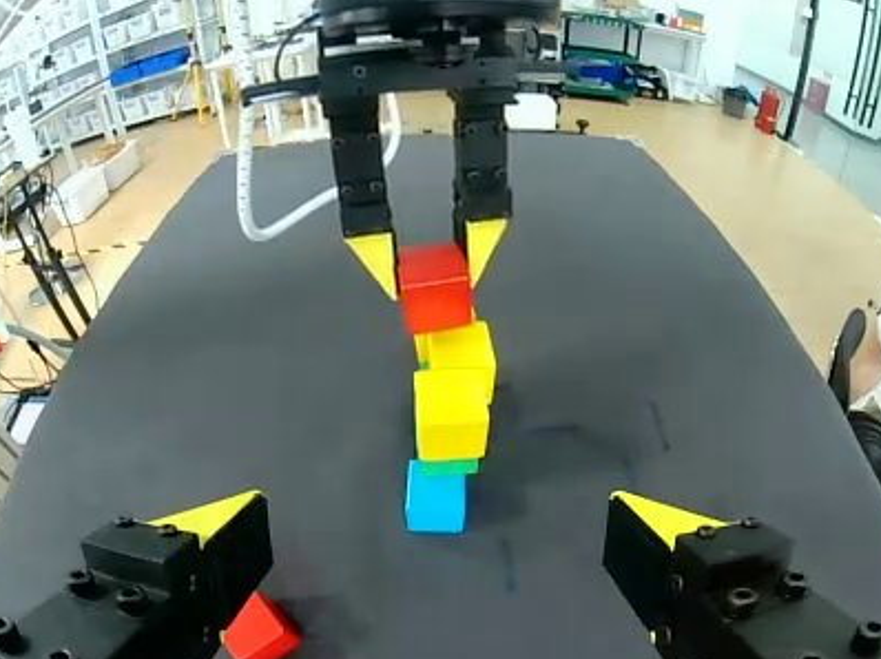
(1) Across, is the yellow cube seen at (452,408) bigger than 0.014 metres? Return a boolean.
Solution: True
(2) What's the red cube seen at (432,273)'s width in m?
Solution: 0.030
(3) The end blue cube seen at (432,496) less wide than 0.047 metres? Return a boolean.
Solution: True
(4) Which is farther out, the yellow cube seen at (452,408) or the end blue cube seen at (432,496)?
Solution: end blue cube
